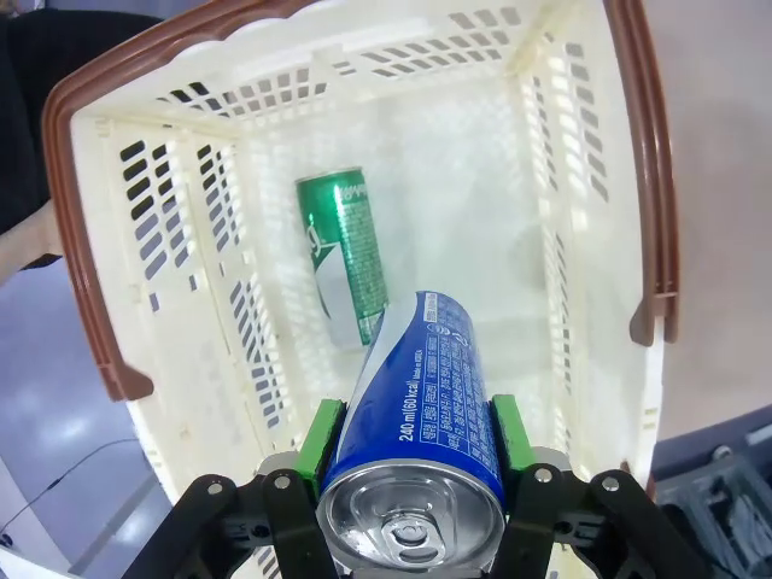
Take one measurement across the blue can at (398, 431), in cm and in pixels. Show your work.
Real span ≈ 4.4 cm
Opposite edges: (340, 431), (493, 431)
Span in the image = 493 - 340 = 153 px
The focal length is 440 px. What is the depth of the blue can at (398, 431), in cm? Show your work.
Distance = focal length * real span / span in the image = 440 * 4.4 / 153 = 12.7 cm
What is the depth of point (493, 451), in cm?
11.4
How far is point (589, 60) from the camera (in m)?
0.152
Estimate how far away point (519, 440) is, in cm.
11.5
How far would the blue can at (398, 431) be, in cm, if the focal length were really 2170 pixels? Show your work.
Distance = focal length * real span / span in the image = 2170 * 4.4 / 153 = 62.4 cm
